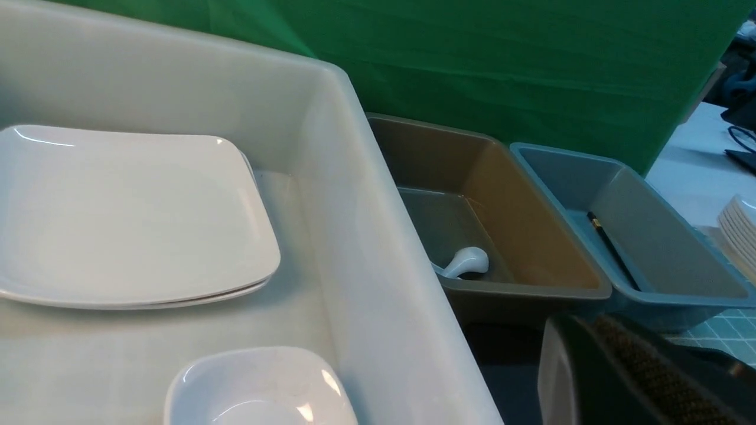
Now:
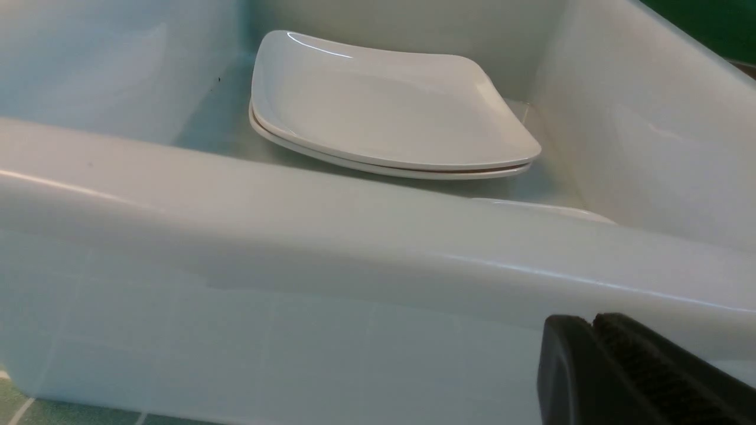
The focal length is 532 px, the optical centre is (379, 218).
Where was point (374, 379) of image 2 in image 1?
out of view
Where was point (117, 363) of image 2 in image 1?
out of view
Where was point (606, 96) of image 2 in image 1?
[338, 202]
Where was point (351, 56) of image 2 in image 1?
[100, 148]
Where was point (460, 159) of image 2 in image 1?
[204, 282]
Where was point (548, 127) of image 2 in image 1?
[304, 205]
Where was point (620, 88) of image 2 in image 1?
[345, 201]
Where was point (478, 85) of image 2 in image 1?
[235, 172]
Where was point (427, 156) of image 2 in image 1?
[172, 282]
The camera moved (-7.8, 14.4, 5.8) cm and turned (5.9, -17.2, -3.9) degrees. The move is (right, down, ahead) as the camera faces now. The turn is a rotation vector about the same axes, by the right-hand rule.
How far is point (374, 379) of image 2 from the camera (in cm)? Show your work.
Same point in image 1: out of view, so can't triangulate
Depth ≈ 19.0 cm
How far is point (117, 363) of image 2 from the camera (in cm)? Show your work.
Same point in image 1: out of view, so can't triangulate
Depth ≈ 20.2 cm
